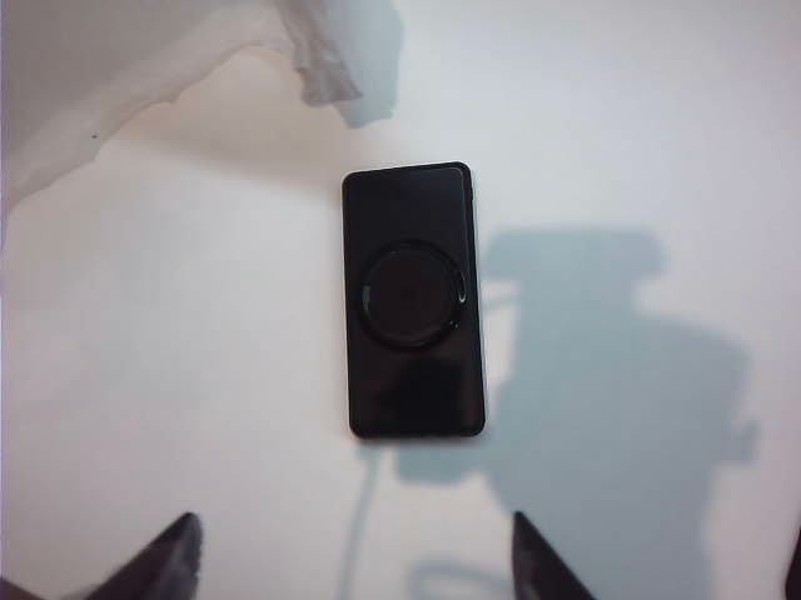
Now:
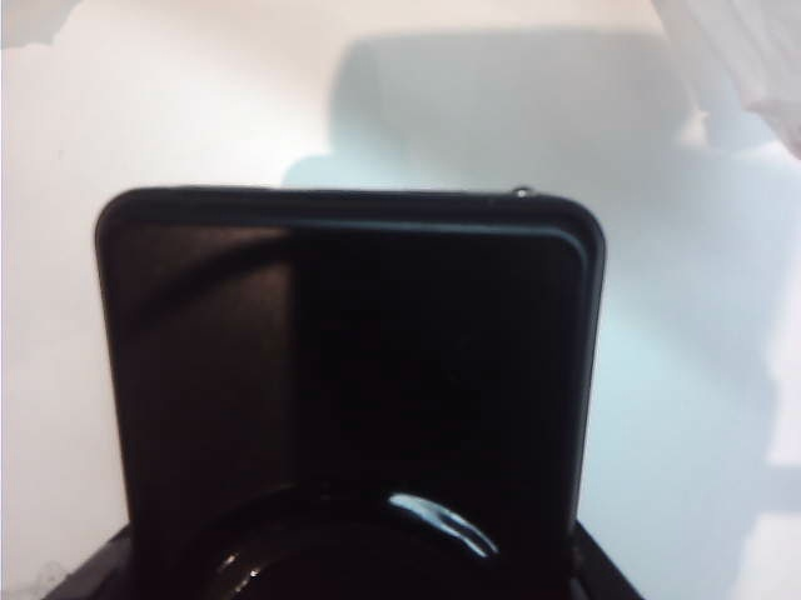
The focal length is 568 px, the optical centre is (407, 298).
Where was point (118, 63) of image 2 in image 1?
[120, 163]
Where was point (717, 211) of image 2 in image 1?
[361, 154]
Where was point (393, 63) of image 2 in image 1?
[226, 133]
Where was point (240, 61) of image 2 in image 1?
[168, 149]
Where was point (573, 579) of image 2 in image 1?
on the gripper
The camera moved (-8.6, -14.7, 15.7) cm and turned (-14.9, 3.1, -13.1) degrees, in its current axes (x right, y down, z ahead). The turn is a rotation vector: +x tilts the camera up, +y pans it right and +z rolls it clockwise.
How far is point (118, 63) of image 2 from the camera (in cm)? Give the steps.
Match in image 1: (120, 163)
Lens distortion: small
Corrected for the turn = (120, 163) rotated by (14.9, -3.1, 13.1) degrees = (105, -92)
Shift in y = -92 - 63 = -155 px
Pixels from centre = -92 - 298 = -390 px
Depth = (focal length * move down - pixels from centre * move ahead) / shift = (568 * (-14.7) - (-390) * 15.7) / (-155) = (-8349.6 - (-6123)) / (-155) = -2226.6 / (-155) = 14.4 cm
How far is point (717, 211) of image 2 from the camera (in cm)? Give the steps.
Match in image 1: (361, 154)
Lens distortion: small
Corrected for the turn = (361, 154) rotated by (14.9, -3.1, 13.1) degrees = (379, -30)
Shift in x = 379 - 717 = -338 px
Pixels from centre = 379 - 407 = -28 px
Depth = (focal length * move right - pixels from centre * move ahead) / shift = (568 * (-8.6) - (-28) * 15.7) / (-338) = (-4884.8 - (-439.6)) / (-338) = -4445.2 / (-338) = 13.2 cm
